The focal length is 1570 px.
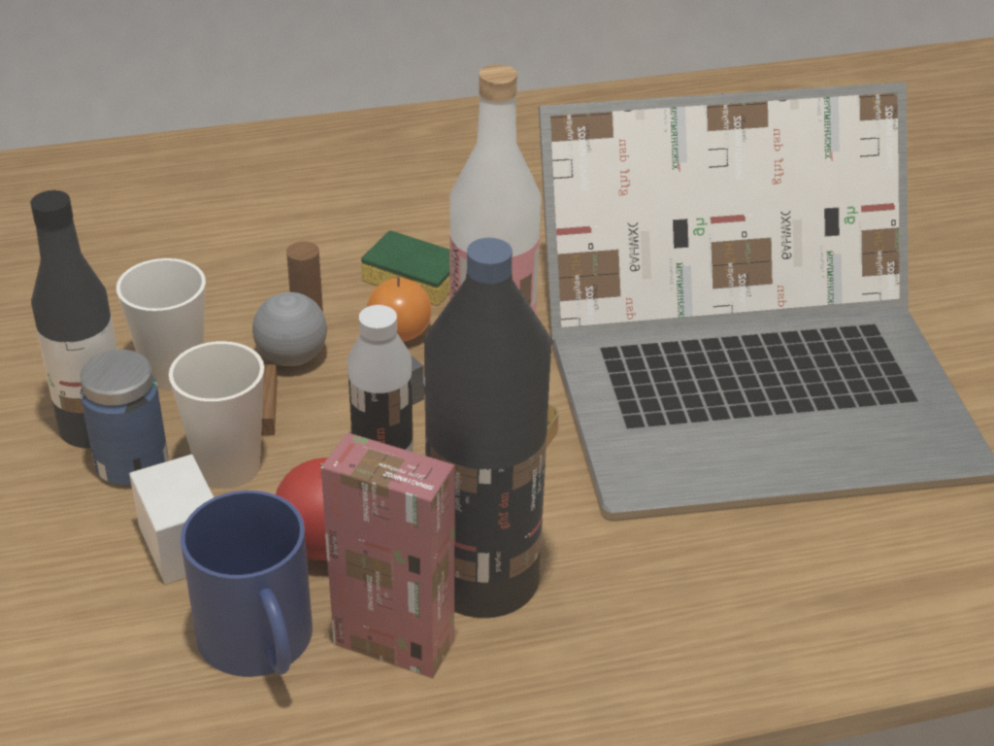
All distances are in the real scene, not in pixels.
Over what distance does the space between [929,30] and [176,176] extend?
2.304 m

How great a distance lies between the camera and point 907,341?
4.746ft

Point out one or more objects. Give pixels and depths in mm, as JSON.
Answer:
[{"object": "box", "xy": [168, 509], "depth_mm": 1193}, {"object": "cup", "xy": [225, 420], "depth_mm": 1239}]

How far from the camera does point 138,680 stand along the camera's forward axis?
1.142 meters

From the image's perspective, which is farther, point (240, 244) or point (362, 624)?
point (240, 244)

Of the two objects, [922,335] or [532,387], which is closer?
[532,387]

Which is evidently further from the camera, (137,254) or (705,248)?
(137,254)

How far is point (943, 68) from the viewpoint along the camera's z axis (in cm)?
187.3

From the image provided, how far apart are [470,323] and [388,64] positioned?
2368mm

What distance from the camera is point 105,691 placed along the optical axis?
44.63 inches

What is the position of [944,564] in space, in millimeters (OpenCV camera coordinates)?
(356, 153, 1246)

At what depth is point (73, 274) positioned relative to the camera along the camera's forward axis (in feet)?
4.051

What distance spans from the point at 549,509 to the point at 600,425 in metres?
0.102

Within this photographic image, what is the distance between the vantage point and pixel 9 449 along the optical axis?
4.361 ft

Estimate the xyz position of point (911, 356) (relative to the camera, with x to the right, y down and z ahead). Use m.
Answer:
(0.378, -0.015, 1.429)

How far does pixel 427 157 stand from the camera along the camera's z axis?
5.570 ft

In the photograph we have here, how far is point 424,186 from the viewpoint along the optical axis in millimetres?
1653

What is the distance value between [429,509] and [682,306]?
1.616 ft
